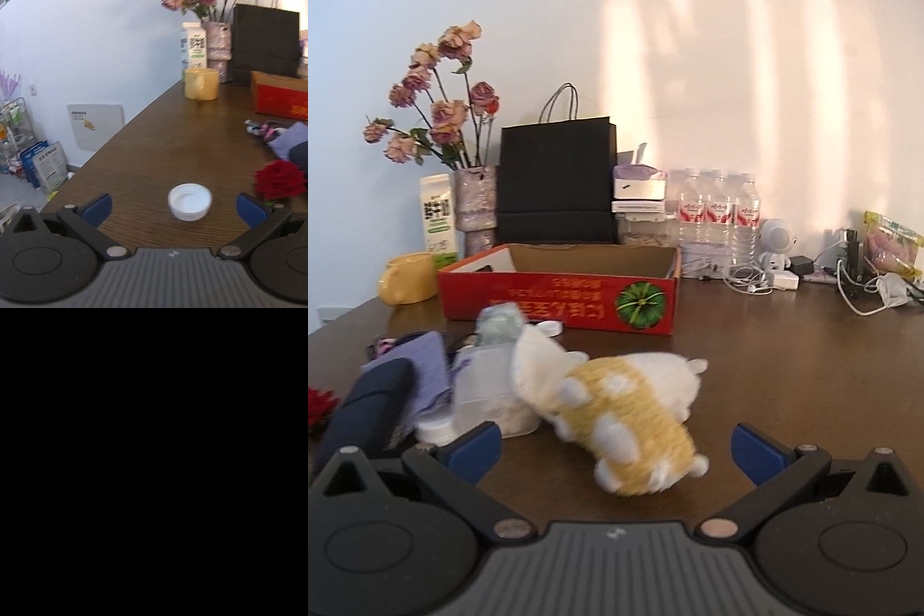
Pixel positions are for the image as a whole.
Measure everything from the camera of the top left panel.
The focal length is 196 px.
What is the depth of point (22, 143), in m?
1.28
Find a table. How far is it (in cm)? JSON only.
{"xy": [165, 145], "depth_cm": 31.4}
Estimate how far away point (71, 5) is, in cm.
78.4
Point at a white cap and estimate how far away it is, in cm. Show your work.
Location: (189, 205)
Opposite edges: (167, 202), (211, 202)
Apparent size = 211 − 167 = 44 px
Physical size ≈ 4.3 cm
Depth = focal length × physical size / apparent size = 196 × 4.3 / 44 = 19.2 cm
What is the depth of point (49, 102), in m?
1.17
